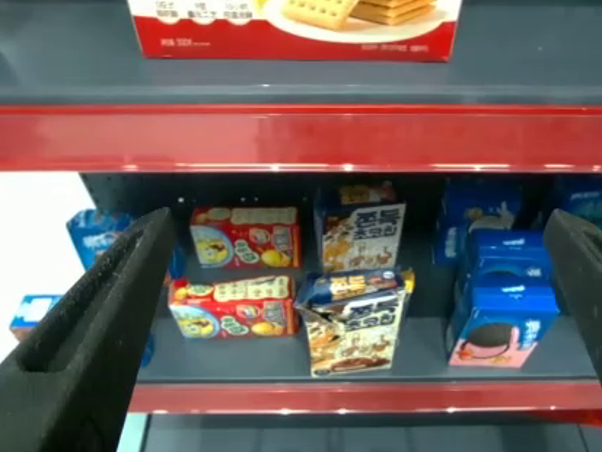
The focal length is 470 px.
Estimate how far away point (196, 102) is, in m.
0.251
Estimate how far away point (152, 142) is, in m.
0.256
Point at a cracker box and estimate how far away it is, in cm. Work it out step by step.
Pixel: (359, 210)
Edges: (317, 229), (402, 224)
Size in pixels = sqrt((402 - 317)**2 + (229 - 224)**2) = 85 px
Actual size ~ 10.8 cm
Distance = focal length * actual size / size in pixels = 470 * 10.8 / 85 = 59.7 cm
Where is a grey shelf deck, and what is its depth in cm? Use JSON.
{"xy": [560, 43], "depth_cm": 31.3}
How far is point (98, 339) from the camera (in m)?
0.083
